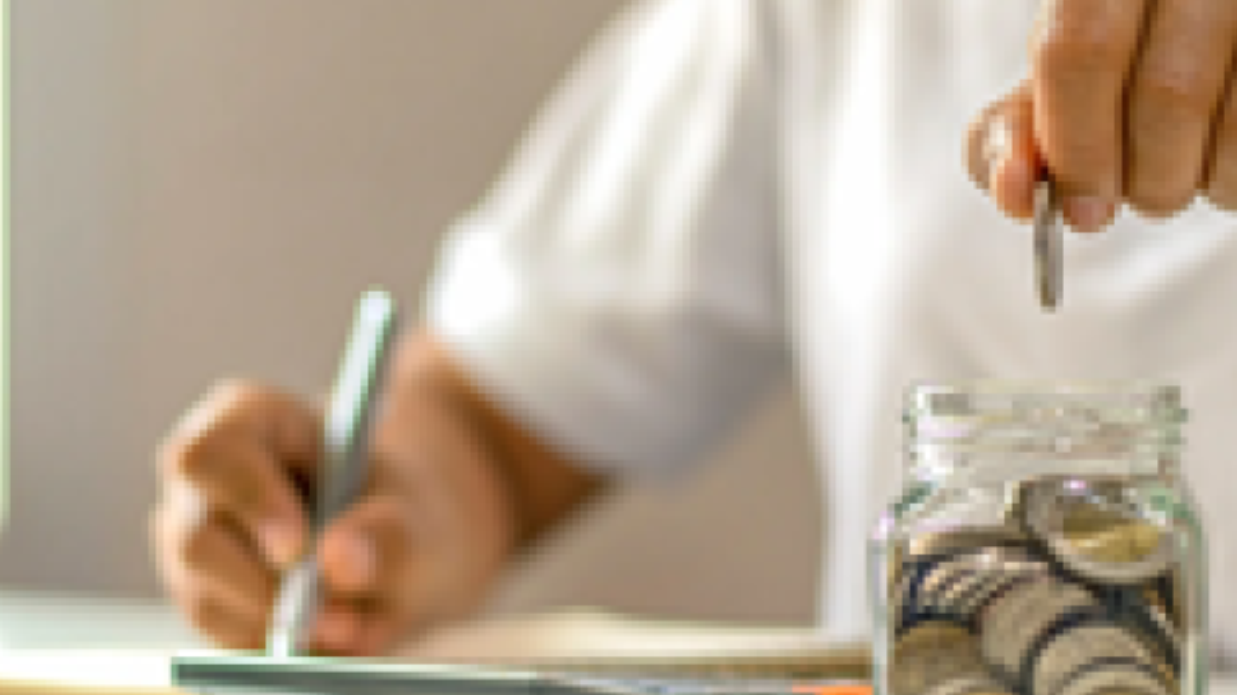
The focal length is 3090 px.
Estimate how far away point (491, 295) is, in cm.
120.6
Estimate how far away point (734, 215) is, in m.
1.218
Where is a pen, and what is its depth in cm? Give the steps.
Location: (336, 463)
Opposite edges: (284, 655), (384, 292)
Span in pixels = sqrt((384 - 284)^2 + (655 - 292)^2) = 377 px
True span: about 11.0 cm
Depth = focal length * true span / span in pixels = 3090 * 11.0 / 377 = 90.2 cm
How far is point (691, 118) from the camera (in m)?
1.224
